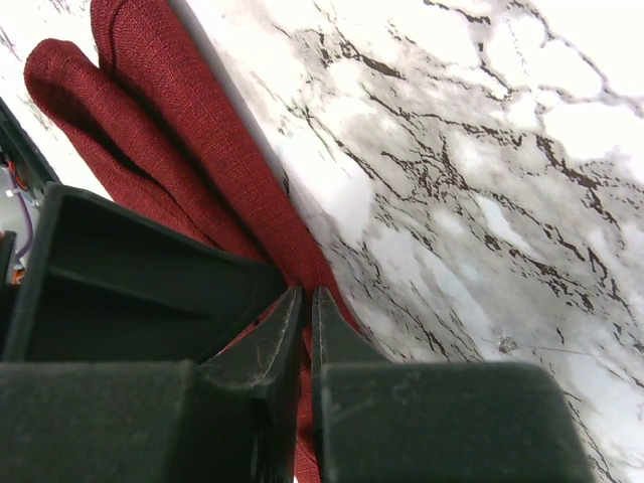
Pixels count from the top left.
In this image, the depth of the spot at (209,122) is roughly 14.1cm.
Along the viewing axis, the spot at (91,125) lies beyond the spot at (68,313) by 7.4cm.
The spot at (207,403) lies at roughly 4.2cm from the camera.
Relative to the camera, the spot at (273,177) sits at a depth of 14.7cm.
Relative to the camera, the spot at (222,139) sits at a depth of 14.1cm.
The photo places the spot at (528,162) at a depth of 8.9cm.
The straight-line distance between the spot at (207,403) and the spot at (528,162) is 8.4cm.
The spot at (68,313) lies at a distance from the spot at (209,122) of about 7.8cm.
